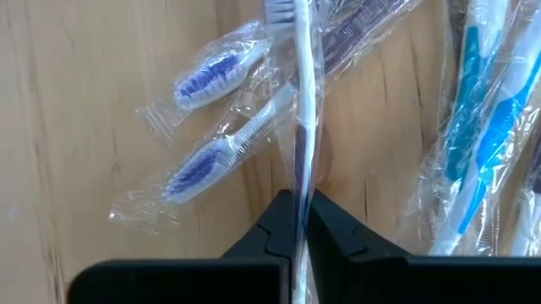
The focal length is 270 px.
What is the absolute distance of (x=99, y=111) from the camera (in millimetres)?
112

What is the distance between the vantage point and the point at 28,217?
11.2cm

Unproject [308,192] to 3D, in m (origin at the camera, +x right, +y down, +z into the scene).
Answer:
(0.012, 0.015, 0.099)

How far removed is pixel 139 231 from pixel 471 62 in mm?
150

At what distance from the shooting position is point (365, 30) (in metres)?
0.108

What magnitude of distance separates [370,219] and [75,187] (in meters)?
0.122

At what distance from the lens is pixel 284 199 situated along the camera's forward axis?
0.092 metres

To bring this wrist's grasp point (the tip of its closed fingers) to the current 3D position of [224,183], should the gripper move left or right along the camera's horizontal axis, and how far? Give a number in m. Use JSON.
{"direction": "left", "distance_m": 0.031}

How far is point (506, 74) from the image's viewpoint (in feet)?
0.336

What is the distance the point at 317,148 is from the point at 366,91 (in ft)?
0.103

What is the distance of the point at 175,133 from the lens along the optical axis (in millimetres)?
112

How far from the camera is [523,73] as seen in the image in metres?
0.101

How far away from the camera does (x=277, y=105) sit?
0.107 metres

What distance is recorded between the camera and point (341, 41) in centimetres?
10.7

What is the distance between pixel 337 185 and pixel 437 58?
0.219ft

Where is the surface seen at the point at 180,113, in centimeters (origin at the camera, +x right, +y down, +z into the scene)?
(-3.9, -1.6, 11.2)

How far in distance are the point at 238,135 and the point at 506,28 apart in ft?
0.371

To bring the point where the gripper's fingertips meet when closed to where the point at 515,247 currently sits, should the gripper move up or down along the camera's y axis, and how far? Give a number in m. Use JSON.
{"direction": "down", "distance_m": 0.020}

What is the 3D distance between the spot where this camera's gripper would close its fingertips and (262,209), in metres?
0.017

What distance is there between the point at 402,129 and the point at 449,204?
0.034m

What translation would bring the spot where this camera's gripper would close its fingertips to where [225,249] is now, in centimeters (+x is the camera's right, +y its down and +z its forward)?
(-3.1, 2.2, 0.2)

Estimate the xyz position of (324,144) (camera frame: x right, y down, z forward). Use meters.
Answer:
(0.020, -0.003, 0.112)
